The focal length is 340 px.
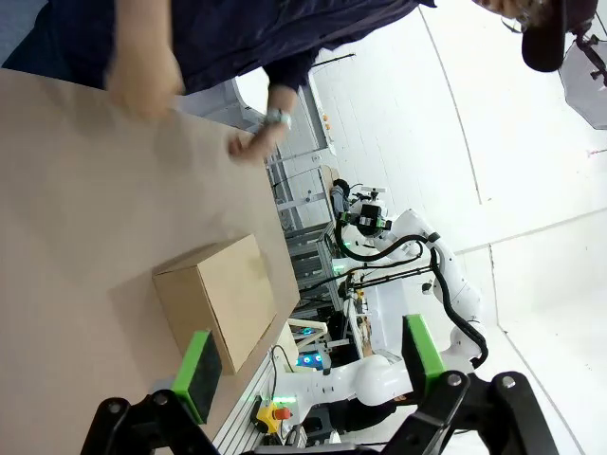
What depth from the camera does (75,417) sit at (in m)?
0.273

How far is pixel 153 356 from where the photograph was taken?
0.436 metres

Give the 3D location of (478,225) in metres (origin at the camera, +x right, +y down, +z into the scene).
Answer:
(2.188, -0.087, 3.947)

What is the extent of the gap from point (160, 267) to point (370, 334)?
2560mm

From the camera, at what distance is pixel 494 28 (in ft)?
11.365

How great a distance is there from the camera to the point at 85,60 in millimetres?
454

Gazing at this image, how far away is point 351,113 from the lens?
4098 millimetres

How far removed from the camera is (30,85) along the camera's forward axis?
29.2cm

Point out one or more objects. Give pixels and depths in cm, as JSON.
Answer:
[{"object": "box", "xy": [220, 299], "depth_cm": 50.3}]

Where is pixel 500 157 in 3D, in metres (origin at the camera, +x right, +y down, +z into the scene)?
(2.450, -0.930, 3.754)

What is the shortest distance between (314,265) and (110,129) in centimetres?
272.5

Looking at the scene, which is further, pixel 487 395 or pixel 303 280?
pixel 303 280

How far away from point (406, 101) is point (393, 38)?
2.884 ft

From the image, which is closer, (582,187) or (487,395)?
(487,395)

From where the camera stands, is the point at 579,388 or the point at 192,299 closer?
the point at 192,299

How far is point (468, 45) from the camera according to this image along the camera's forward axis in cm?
360.6

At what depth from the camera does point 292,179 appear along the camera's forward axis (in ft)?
13.757

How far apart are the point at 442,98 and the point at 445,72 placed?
35.1 cm
